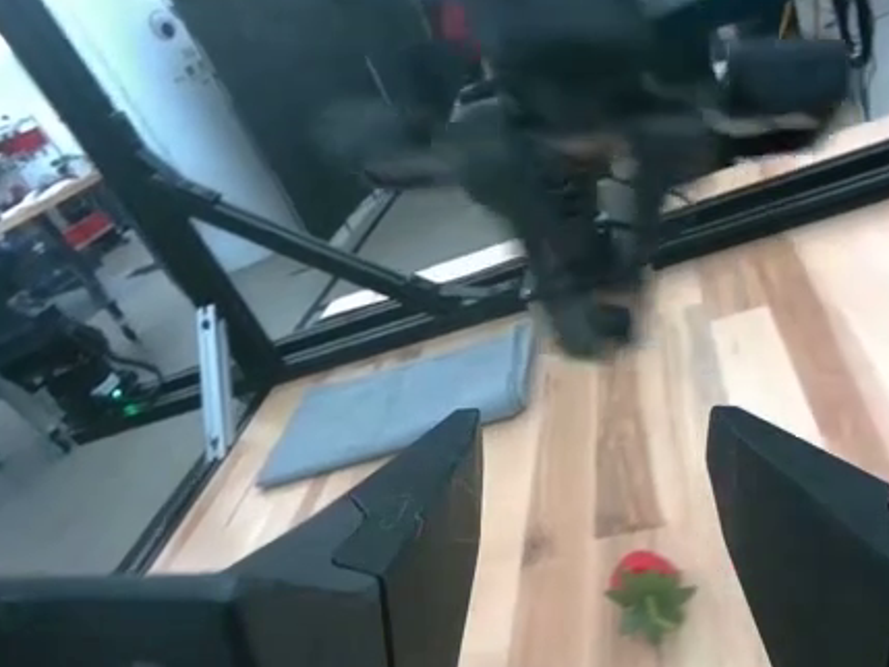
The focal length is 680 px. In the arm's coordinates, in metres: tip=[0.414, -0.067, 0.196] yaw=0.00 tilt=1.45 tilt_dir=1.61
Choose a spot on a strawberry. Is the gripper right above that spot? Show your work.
Strawberry: at (649, 583)
Going straight down, the gripper lands: below the picture
Error right in the picture ≈ -0.016 m
Error up in the picture ≈ 0.124 m
Picture right, in the arm's axes = (cos(yaw), sin(yaw)) = (cos(0.00), sin(0.00)) = (1.000, 0.000)
Picture up, in the arm's axes = (-sin(yaw), cos(yaw)) = (0.000, 1.000)
Move = error right · picture right + error up · picture up = -0.016 · (1.000, 0.000) + 0.124 · (0.000, 1.000) = (-0.016, 0.124) m
Target = tip + move = (0.414, -0.067) + (-0.016, 0.124) = (0.398, 0.057) m
Length of the move = √((-0.016)² + 0.124²) = 0.125 m
Lined up (within 0.02 m)? 0.125 ≥ 0.02, so no
